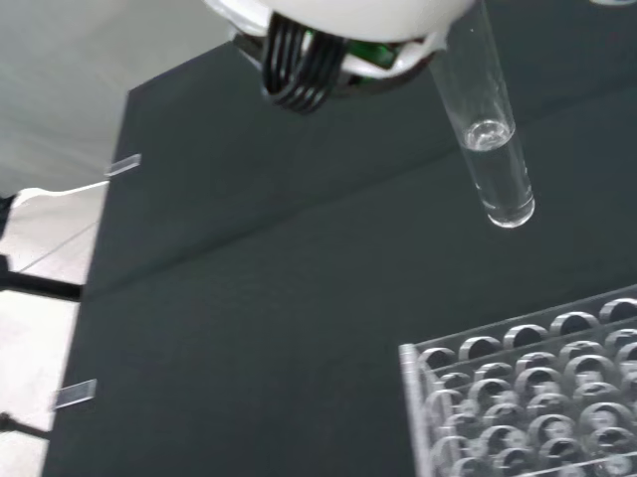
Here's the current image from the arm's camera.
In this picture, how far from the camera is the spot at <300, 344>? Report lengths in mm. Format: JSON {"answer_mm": 459}
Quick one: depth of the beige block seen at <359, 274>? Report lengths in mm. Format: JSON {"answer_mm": null}
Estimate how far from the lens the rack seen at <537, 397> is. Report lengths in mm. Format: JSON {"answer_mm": 361}
